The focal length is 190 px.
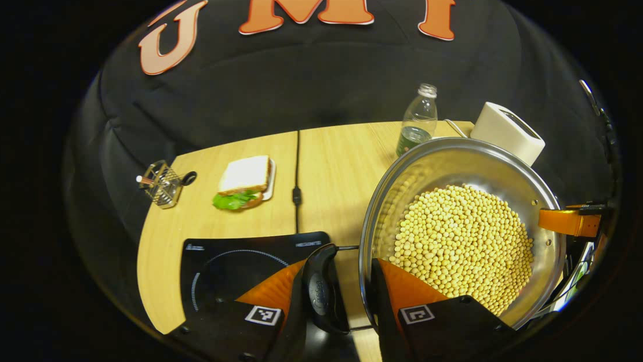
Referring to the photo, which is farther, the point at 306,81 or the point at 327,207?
the point at 306,81

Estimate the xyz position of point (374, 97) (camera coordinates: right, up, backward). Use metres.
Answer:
(0.155, 0.287, -0.488)

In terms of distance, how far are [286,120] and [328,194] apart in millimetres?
320

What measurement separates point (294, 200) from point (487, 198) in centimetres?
31.3

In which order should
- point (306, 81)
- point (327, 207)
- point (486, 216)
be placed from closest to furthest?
1. point (486, 216)
2. point (327, 207)
3. point (306, 81)

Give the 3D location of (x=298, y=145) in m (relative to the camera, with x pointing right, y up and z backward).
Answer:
(-0.060, 0.100, -0.460)

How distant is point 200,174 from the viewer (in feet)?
1.363

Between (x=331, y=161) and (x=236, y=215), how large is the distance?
0.794 ft

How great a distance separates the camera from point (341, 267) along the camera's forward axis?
23.6 cm

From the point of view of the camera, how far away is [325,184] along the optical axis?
37.0cm

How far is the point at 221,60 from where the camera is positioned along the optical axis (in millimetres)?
334

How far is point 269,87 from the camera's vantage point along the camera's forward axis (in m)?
0.435

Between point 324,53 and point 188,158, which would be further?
point 188,158

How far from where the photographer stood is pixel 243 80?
407 millimetres

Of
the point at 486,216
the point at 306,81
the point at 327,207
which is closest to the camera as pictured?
the point at 486,216

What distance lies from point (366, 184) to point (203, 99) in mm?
539

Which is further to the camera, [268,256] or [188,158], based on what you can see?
[188,158]

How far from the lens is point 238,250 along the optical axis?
23.9 centimetres

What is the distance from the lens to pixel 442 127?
51.9cm

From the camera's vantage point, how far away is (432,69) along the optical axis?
15.85 inches

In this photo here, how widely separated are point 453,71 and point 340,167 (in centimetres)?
55.2

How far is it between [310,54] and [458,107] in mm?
585

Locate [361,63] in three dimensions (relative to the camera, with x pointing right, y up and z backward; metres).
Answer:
(0.098, 0.359, -0.397)
